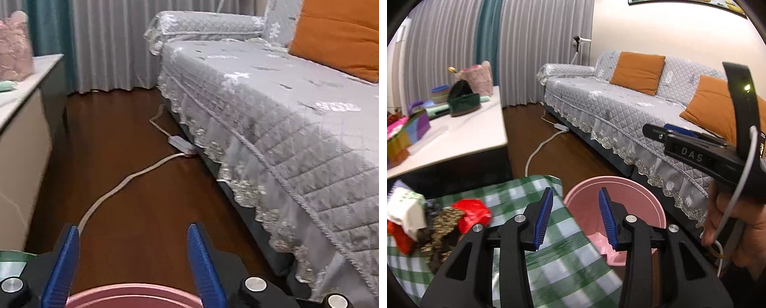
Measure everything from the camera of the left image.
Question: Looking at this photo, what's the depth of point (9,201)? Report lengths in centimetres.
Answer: 43.0 cm.

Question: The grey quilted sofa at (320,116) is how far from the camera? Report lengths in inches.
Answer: 19.0 in.

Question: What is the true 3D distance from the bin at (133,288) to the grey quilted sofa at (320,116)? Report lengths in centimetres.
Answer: 41.6 cm.

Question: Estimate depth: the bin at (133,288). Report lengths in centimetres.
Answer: 31.4 cm.

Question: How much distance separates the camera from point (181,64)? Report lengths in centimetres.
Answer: 117.6 cm.

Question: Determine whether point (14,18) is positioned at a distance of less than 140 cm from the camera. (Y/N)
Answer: Y.

